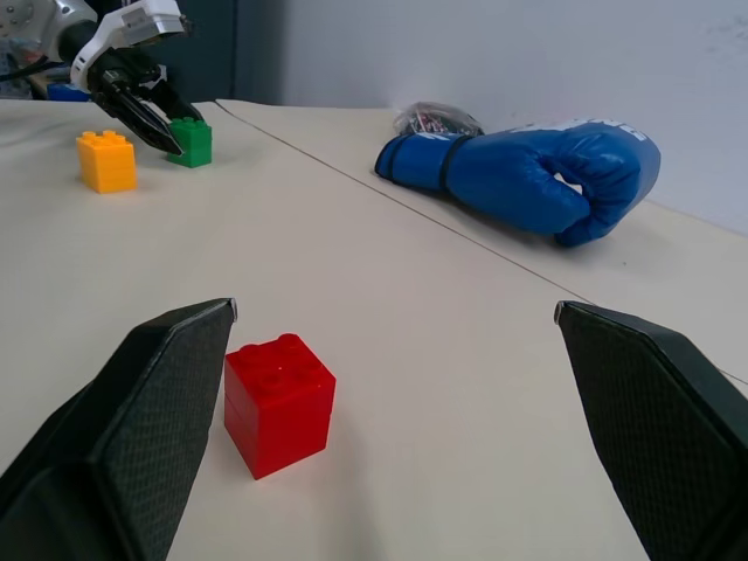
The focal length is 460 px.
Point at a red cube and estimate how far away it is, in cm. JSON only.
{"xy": [277, 403], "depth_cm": 15.3}
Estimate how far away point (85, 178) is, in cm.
36.1
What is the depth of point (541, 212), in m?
0.381
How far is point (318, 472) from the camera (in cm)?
17.4
